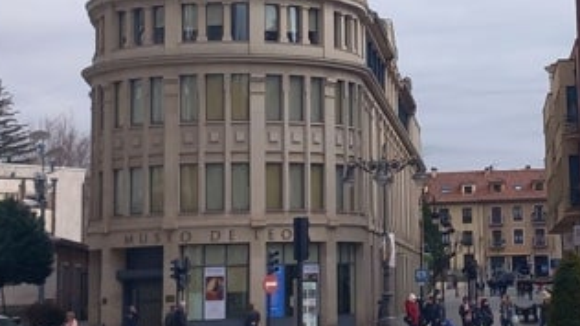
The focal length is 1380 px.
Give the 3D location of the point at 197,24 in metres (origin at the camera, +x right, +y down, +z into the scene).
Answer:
(-3.81, -5.70, 56.68)

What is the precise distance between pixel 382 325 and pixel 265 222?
8.55 metres

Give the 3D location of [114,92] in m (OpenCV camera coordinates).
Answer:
(-7.43, -3.00, 58.30)

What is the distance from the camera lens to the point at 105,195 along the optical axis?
191 feet

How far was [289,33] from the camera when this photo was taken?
57468 mm

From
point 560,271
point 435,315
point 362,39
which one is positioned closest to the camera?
point 560,271

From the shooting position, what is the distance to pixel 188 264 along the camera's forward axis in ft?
170

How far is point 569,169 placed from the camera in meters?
76.6

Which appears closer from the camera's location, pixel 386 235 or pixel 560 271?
pixel 560 271

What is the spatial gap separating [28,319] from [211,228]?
13.3 m

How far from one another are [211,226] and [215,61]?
6.72 meters

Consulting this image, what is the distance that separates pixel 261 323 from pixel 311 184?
609 centimetres

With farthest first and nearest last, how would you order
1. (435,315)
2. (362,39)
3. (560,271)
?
(362,39) > (435,315) > (560,271)

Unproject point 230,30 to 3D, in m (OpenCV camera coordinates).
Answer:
(-2.44, -5.46, 56.60)

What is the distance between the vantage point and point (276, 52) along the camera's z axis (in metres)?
56.6

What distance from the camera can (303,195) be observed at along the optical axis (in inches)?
2247

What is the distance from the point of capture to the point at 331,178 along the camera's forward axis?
5801 centimetres

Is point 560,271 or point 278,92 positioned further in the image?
point 278,92

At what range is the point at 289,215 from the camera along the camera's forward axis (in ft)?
185

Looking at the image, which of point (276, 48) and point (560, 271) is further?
point (276, 48)

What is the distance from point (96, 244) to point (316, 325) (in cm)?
1038

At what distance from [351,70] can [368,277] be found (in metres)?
9.15

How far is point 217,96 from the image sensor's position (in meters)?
56.6
